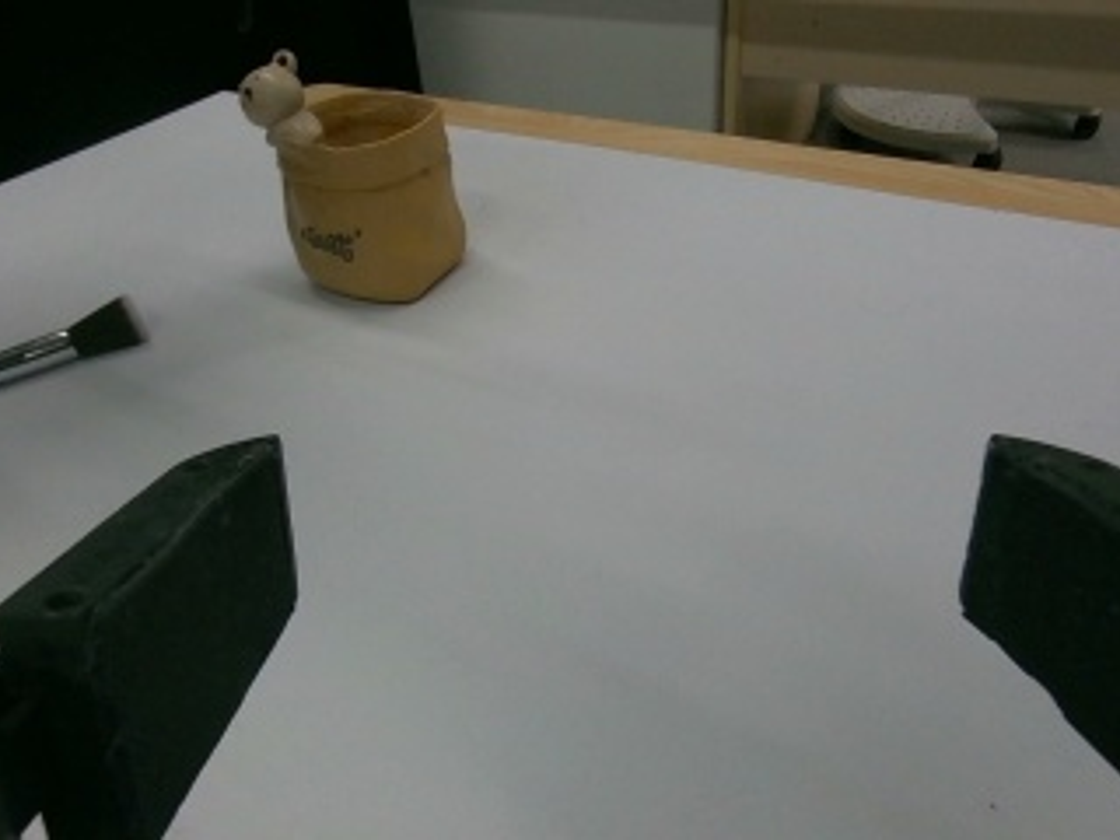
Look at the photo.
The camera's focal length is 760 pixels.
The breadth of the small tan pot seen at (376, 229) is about 8 centimeters.
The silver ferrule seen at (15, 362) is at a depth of 34 centimeters.
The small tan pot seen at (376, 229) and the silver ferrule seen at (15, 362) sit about 17 centimeters from each other.
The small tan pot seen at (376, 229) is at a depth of 33 centimeters.
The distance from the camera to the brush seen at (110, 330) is 35 centimeters.
